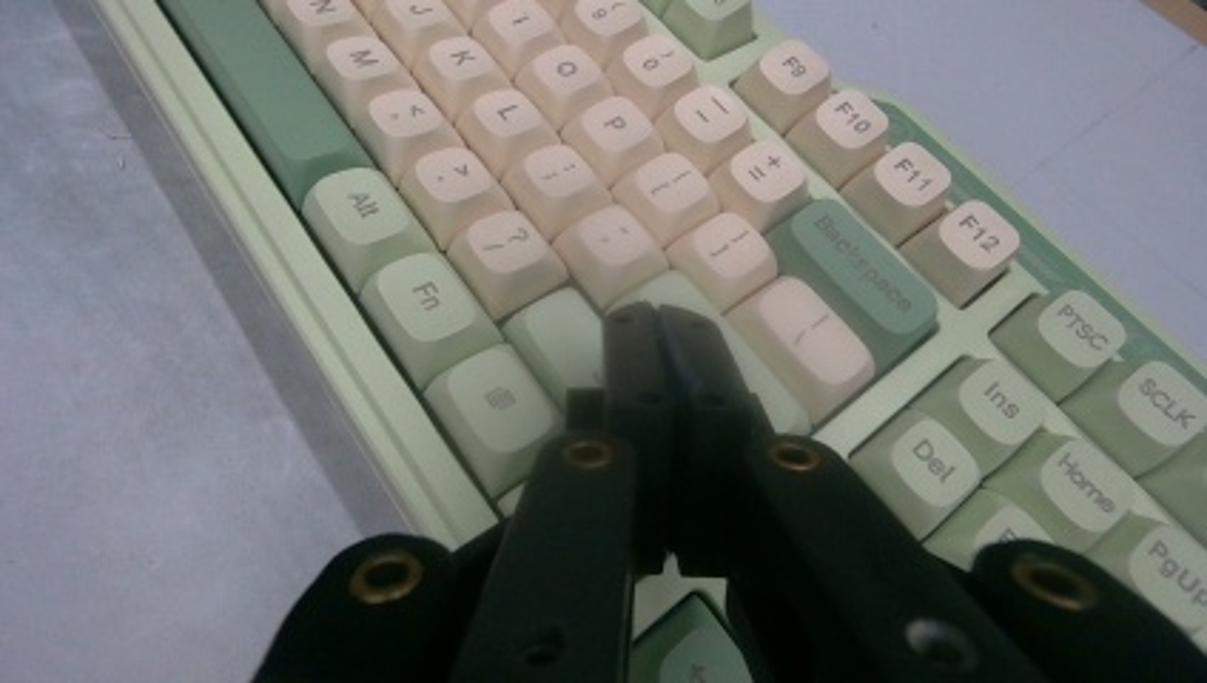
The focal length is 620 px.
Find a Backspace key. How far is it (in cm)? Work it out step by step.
Location: (861, 280)
Opposite edges: (796, 214), (913, 345)
Span in the image = sqrt((913 - 796)^2 + (345 - 214)^2) = 176 px
Physical span: about 3.5 cm
Depth = focal length * physical span / span in the image = 620 * 3.5 / 176 = 12.3 cm
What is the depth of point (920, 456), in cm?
11.1
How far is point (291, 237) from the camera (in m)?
0.119
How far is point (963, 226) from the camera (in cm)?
13.0
